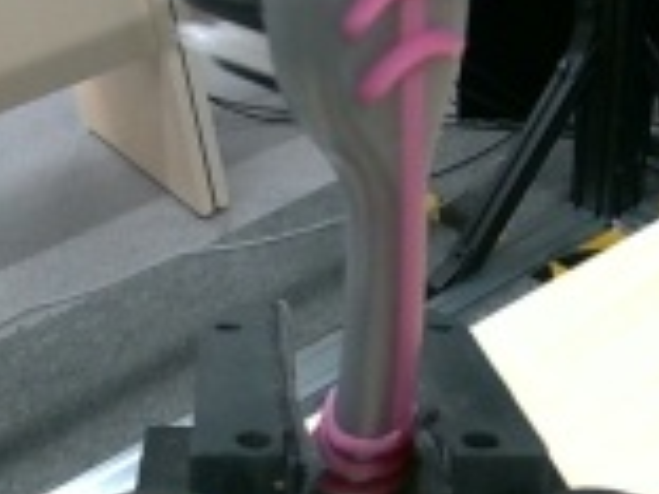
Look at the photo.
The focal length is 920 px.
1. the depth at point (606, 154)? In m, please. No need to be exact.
about 1.4 m
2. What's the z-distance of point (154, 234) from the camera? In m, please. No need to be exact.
about 1.7 m
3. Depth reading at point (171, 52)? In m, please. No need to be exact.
about 1.5 m
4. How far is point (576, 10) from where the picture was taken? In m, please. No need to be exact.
about 1.3 m
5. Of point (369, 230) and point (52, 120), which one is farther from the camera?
point (52, 120)
